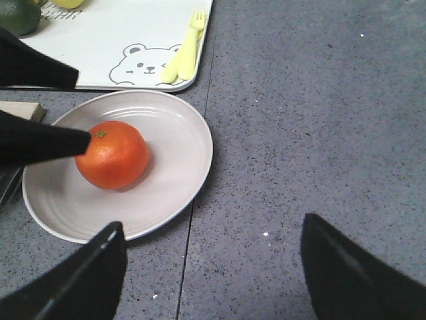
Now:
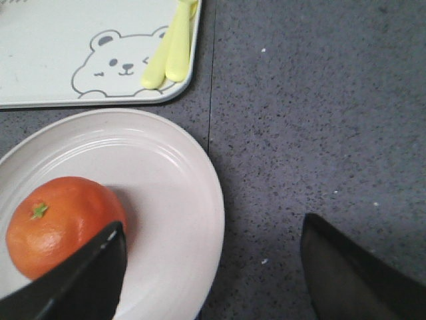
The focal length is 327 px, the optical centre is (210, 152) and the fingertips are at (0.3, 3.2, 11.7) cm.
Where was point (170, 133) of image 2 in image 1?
[180, 107]
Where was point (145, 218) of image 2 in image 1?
[159, 159]
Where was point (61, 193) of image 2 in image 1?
[114, 126]
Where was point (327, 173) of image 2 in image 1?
[280, 140]
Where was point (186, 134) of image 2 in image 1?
[192, 107]
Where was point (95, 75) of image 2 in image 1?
[127, 72]
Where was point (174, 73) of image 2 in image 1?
[183, 74]
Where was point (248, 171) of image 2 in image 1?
[230, 136]
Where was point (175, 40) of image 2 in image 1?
[185, 53]
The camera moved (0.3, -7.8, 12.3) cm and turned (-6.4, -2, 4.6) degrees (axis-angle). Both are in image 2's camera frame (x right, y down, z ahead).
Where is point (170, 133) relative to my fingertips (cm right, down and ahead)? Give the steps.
In image 1: (180, 107)
Lens distortion: small
Without the rotation = (180, 107) rotated by (6.4, 2, -4.6) degrees = (186, 71)
Disparity in y = 71 - 133 = -62 px
Pixels from centre = 71 - 152 = -81 px
Depth = (focal length × move down - pixels from centre × move ahead) / disparity = (327 × (-7.8) - (-81) × 12.3) / (-62) = (-2550.6 - (-996.3)) / (-62) = -1554.3 / (-62) = 25.1 cm
Right of the camera = (x - centre x) × depth / focal length = (170 - 210) × 25.1 / 327 = -3.1 cm
Down from the camera = (y - centre y) × depth / focal length = (133 - 152) × 25.1 / 327 = -1.5 cm
From the fingertips = (right, down, depth) - fingertips = (-3.1, -1.5, 25.1) - (0.3, 3.2, 11.7) = (-3.4, -4.7, 13.4) cm
Would closing now pinch that exact spot? no
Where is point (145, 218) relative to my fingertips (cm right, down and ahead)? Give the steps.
In image 1: (159, 159)
Lens distortion: small
Without the rotation = (159, 159) rotated by (6.4, 2, -4.6) degrees = (170, 126)
Disparity in y = 126 - 218 = -92 px
Pixels from centre = 126 - 152 = -26 px
Depth = (focal length × move down - pixels from centre × move ahead) / disparity = (327 × (-7.8) - (-26) × 12.3) / (-92) = (-2550.6 - (-319.8)) / (-92) = -2230.8 / (-92) = 24.2 cm
Right of the camera = (x - centre x) × depth / focal length = (145 - 210) × 24.2 / 327 = -4.8 cm
Down from the camera = (y - centre y) × depth / focal length = (218 - 152) × 24.2 / 327 = 4.9 cm
From the fingertips = (right, down, depth) - fingertips = (-4.8, 4.9, 24.2) - (0.3, 3.2, 11.7) = (-5.1, 1.7, 12.5) cm
Would closing now pinch that exact spot? no
